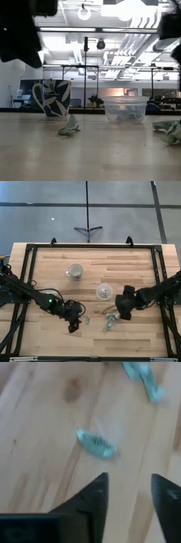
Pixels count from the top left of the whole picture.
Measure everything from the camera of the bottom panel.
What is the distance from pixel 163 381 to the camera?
0.244 m

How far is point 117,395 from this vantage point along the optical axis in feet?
0.722

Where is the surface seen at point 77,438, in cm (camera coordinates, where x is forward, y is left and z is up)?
(19.7, 1.5, 1.6)

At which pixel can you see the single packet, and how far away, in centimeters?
[96, 444], 19.6 centimeters

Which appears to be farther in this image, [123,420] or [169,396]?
[169,396]

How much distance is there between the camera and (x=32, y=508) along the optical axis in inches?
6.86

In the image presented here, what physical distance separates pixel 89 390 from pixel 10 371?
8.8 centimetres

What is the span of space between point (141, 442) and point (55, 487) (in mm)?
124

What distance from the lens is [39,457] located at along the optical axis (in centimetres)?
18.5

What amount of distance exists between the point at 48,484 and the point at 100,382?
14.4 cm

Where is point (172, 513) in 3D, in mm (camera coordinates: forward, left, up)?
(68, -37, -28)

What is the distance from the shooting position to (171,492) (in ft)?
0.236

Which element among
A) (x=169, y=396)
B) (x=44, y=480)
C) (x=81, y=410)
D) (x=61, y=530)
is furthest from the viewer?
(x=169, y=396)

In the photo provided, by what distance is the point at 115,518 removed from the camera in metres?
0.189

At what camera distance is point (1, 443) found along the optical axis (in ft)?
0.590

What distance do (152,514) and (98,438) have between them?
0.394ft

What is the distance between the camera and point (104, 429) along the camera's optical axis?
207 millimetres

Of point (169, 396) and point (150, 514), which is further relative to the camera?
point (169, 396)
